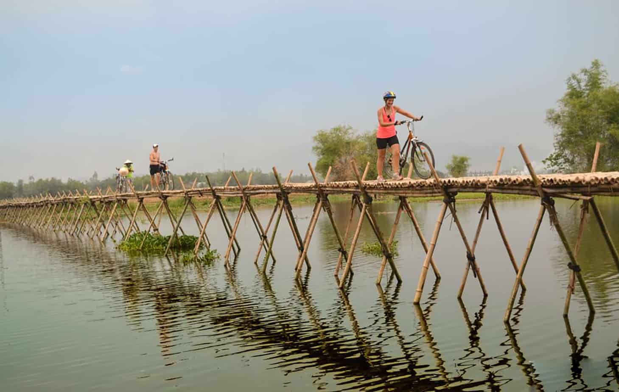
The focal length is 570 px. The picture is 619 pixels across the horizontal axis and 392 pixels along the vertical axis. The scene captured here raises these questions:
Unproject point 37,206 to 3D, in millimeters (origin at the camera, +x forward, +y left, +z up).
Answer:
(42719, 20464, -782)

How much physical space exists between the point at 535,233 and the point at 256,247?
1504 centimetres

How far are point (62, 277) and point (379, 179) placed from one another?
11517mm

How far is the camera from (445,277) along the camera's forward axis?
14320 mm

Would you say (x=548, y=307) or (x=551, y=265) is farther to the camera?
(x=551, y=265)

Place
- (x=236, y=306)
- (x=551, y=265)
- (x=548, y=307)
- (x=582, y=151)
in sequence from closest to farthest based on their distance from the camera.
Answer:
(x=548, y=307) < (x=236, y=306) < (x=551, y=265) < (x=582, y=151)

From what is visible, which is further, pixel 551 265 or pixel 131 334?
pixel 551 265

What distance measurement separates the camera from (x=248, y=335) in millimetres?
10469

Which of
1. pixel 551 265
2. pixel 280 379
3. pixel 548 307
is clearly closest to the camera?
pixel 280 379

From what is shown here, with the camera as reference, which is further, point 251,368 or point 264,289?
point 264,289

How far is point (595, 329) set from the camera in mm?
9250

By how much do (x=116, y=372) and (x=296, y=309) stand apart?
419cm

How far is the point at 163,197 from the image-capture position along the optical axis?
75.5 ft

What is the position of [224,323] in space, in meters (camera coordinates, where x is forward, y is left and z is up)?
(11.41, 1.70, -2.56)

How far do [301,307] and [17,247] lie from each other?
2282 cm

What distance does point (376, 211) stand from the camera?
41062mm

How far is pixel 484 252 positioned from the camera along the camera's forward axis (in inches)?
722

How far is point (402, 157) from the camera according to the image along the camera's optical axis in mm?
13250

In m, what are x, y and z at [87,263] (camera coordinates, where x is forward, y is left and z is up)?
(21.47, 8.39, -2.54)

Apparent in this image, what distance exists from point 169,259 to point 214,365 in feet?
41.1

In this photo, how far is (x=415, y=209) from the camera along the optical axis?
41469mm

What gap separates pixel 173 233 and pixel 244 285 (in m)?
7.84

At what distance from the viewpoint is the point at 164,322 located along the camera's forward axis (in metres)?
11.9
